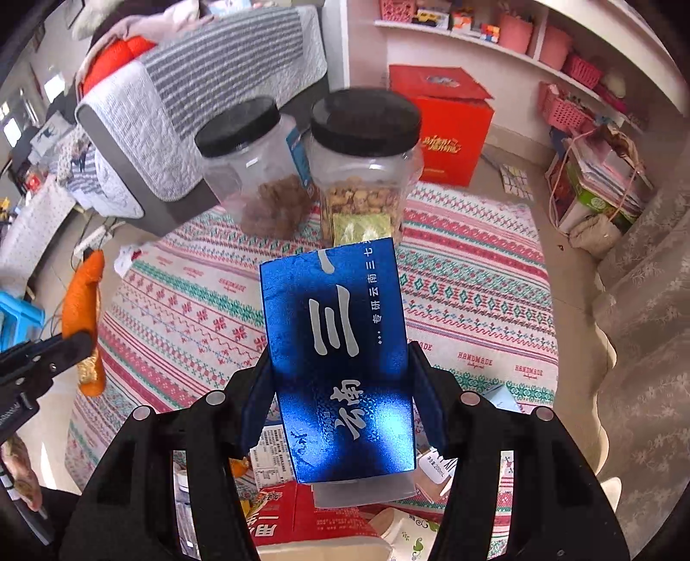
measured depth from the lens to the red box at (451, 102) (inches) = 19.6
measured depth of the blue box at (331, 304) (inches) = 4.0
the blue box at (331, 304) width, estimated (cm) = 5.3
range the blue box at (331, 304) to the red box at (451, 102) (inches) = 25.6
